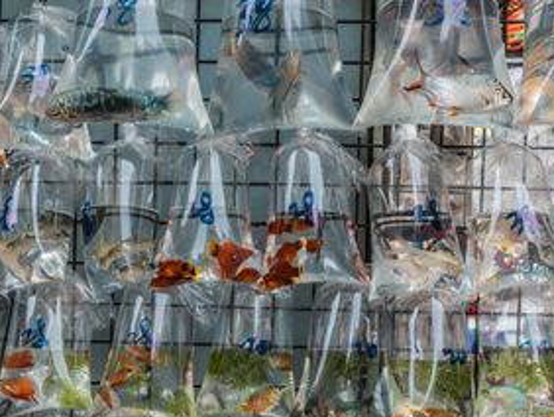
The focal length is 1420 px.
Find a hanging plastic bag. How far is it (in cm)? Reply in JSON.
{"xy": [411, 219], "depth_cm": 198.8}
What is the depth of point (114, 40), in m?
1.954
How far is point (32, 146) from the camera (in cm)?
206.6
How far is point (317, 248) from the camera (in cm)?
199.7
